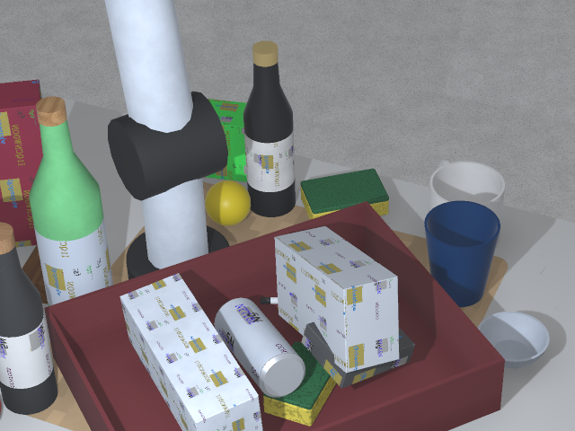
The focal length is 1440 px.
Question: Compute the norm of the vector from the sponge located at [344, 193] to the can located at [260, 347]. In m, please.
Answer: I'd say 0.34 metres.

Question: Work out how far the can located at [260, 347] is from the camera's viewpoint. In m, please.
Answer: Estimated at 1.51 metres.

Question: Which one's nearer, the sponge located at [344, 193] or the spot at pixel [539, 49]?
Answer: The sponge located at [344, 193] is in front.

